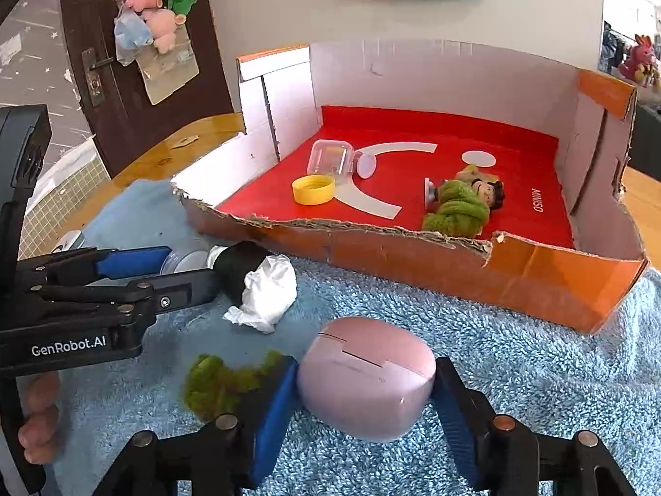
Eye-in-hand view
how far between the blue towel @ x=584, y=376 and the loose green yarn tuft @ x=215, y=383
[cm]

About 16.7 cm apart.

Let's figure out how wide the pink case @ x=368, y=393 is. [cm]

It's about 4.8 cm across.

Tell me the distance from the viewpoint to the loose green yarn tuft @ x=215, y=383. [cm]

The loose green yarn tuft @ x=215, y=383 sits about 11.3 cm away.

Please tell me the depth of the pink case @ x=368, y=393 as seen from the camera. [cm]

Looks like 9.6 cm.

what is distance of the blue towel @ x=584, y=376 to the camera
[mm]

About 109 mm from the camera.

